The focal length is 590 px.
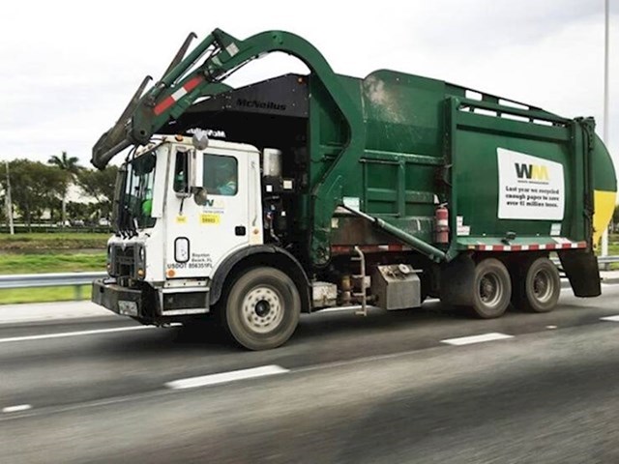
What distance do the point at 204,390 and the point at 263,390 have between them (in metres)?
0.55

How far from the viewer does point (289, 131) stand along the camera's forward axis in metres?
7.98

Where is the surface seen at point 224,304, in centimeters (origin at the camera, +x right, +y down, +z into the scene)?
(-100, 87, 695)

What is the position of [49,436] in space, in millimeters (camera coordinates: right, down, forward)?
(-1884, 1484, 4254)

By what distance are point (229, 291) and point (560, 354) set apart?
4.00 meters

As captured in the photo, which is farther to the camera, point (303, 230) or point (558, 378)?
point (303, 230)

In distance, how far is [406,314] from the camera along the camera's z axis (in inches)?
399

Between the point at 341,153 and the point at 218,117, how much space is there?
5.58 feet

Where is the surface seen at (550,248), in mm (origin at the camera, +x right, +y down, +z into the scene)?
(4267, 299, 10367)

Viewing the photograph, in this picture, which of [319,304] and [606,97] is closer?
[319,304]

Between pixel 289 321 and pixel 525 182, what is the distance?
5.30 m

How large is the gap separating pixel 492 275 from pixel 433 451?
20.4ft

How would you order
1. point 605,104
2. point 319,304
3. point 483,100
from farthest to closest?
point 605,104 > point 483,100 > point 319,304

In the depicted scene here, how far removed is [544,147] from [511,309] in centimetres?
297

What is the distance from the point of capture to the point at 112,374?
6.03m

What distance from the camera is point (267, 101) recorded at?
748 centimetres

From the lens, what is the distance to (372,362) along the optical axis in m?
6.51

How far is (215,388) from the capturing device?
5.53m

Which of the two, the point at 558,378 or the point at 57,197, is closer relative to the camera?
the point at 558,378

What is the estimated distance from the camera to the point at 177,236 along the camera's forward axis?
671 cm

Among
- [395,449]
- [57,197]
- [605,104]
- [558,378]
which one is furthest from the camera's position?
[57,197]

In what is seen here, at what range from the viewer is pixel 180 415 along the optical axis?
4754mm

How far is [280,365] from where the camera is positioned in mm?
6359
